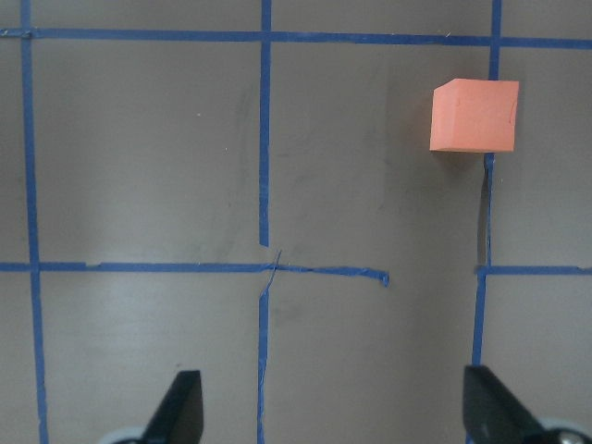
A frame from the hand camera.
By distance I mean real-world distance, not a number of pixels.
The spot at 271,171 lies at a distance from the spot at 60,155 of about 21.9 cm.
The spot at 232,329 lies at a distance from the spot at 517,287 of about 31.7 cm.
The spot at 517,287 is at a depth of 47.2 cm.
